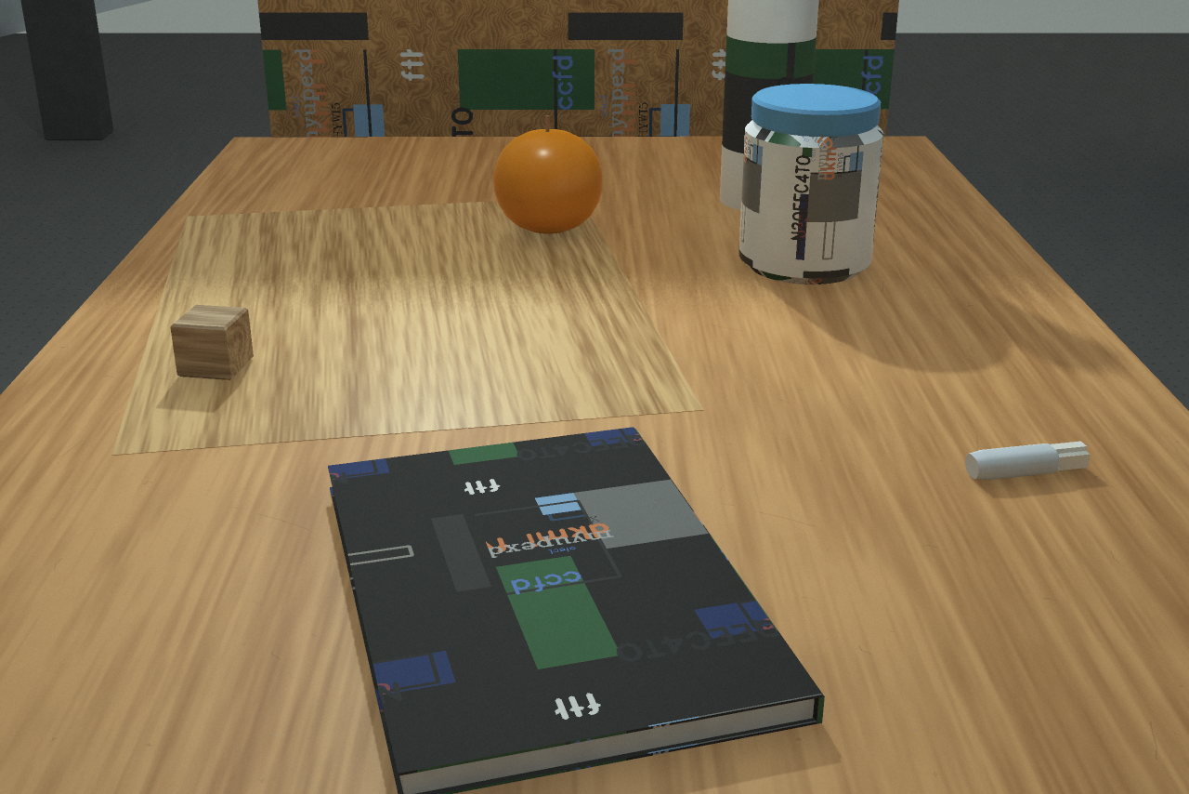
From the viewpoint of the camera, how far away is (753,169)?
31.01 inches

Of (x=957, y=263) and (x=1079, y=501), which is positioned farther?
(x=957, y=263)

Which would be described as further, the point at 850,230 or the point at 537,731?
the point at 850,230

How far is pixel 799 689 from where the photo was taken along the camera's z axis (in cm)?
43.1

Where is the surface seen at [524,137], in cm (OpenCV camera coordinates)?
(-4.5, -16.6, 86.1)

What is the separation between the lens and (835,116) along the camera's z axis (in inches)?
29.73

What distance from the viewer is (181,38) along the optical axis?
198.96 inches

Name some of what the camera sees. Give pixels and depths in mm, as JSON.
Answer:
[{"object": "block", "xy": [212, 342], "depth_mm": 664}, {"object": "book", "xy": [552, 614], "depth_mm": 468}]

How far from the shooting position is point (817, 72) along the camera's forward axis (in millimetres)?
1287

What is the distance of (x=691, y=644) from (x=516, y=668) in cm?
5.9

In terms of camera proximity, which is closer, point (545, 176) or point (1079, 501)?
point (1079, 501)

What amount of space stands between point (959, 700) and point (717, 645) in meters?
0.081

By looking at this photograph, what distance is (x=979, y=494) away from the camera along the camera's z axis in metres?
0.570

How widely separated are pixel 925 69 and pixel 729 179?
390.8 centimetres

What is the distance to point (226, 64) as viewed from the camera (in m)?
4.617

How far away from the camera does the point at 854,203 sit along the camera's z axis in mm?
778

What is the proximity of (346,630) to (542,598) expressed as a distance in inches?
2.79

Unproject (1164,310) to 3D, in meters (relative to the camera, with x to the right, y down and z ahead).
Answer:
(1.081, -0.165, 2.551)
